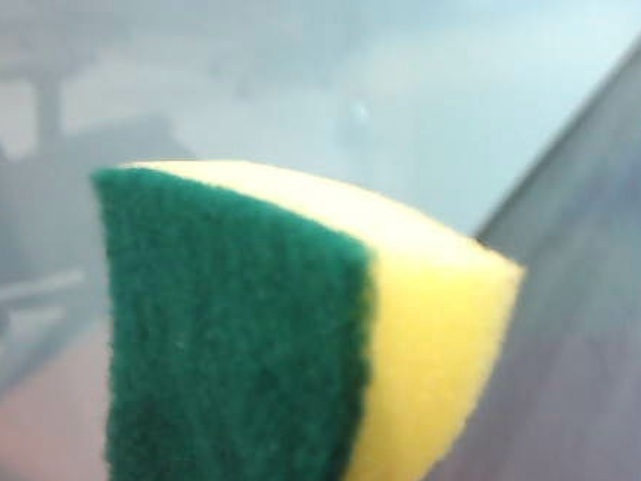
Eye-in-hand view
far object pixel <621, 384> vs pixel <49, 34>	pixel <621, 384>
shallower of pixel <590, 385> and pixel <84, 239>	pixel <84, 239>
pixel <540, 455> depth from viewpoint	1.25 m
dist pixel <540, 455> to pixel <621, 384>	0.27 m
